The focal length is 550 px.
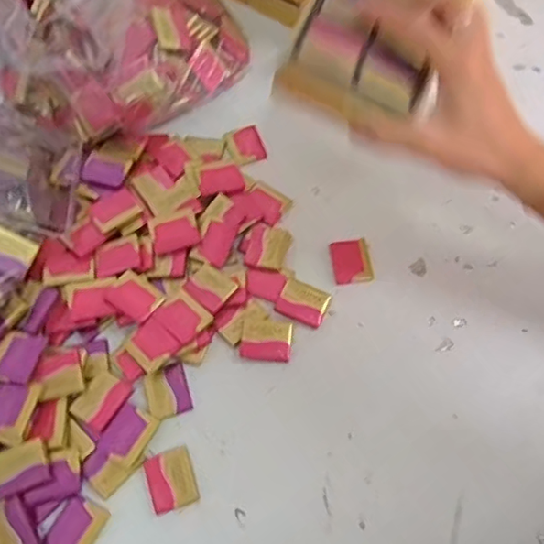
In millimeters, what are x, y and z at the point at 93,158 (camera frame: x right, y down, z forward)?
(-160, -101, 516)

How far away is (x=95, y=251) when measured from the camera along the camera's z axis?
1.582ft

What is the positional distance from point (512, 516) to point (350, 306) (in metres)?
0.193

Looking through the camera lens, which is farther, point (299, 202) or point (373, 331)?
point (299, 202)

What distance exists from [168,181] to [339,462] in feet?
0.940

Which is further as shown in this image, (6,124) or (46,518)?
(6,124)

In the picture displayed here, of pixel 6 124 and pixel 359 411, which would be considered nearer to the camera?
pixel 359 411

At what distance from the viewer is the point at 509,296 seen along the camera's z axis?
44.5 centimetres

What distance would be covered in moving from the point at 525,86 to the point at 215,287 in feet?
1.231

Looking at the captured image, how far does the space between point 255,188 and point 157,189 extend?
87 mm

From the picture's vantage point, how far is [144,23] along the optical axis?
0.518m

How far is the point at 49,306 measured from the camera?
0.447 meters

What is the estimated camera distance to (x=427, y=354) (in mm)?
426

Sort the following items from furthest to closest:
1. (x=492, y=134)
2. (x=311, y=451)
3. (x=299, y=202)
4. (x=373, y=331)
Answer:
(x=299, y=202), (x=373, y=331), (x=311, y=451), (x=492, y=134)

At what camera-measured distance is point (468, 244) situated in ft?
1.539

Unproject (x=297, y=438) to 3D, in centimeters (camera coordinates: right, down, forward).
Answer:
(1.9, 12.3, 40.3)

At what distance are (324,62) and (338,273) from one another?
165 mm

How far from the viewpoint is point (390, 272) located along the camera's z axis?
18.06 inches

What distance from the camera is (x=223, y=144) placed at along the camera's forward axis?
1.761 ft

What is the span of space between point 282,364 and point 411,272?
0.135m

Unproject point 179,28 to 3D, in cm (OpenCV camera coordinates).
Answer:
(-8.4, -22.4, 52.9)

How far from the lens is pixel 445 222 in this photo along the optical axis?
0.480 metres

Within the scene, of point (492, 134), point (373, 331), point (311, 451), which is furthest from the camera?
point (373, 331)
